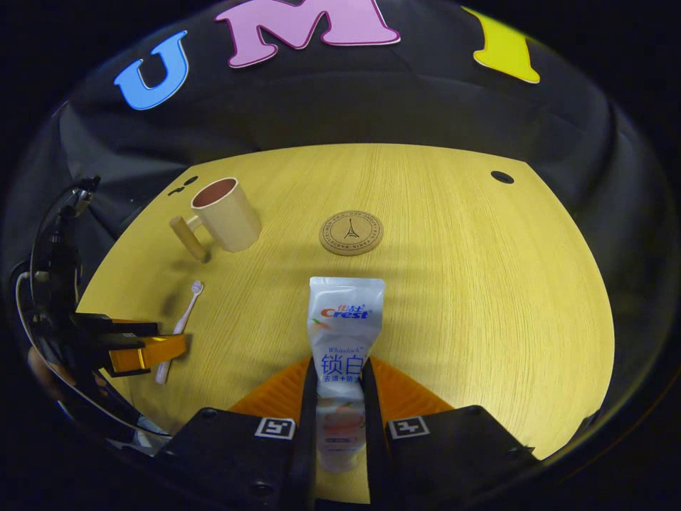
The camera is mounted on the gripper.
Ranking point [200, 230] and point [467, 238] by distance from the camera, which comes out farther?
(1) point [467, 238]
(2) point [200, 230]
2

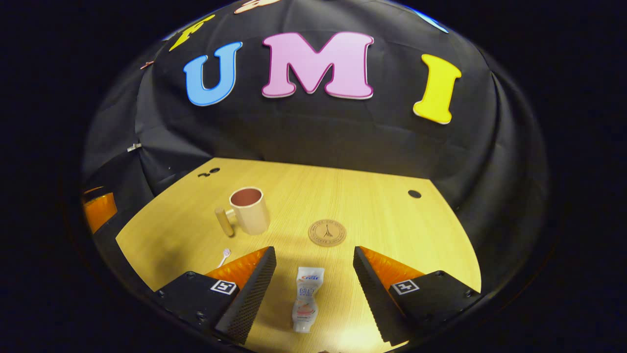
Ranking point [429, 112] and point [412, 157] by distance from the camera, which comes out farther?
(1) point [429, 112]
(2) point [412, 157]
2

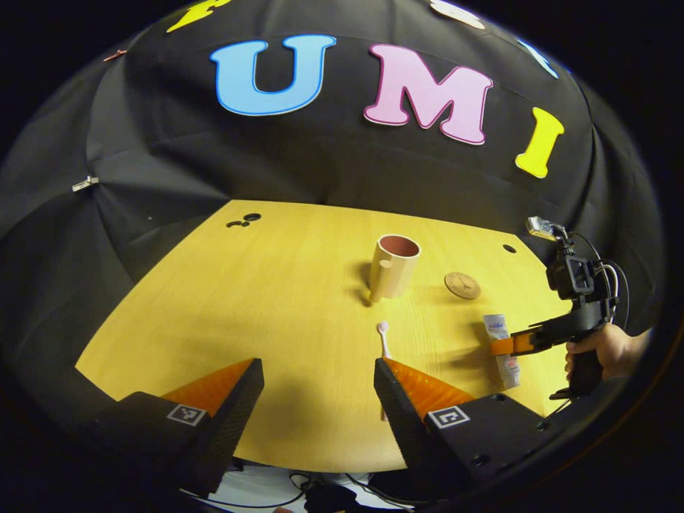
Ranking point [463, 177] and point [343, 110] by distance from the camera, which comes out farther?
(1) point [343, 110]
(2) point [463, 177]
2

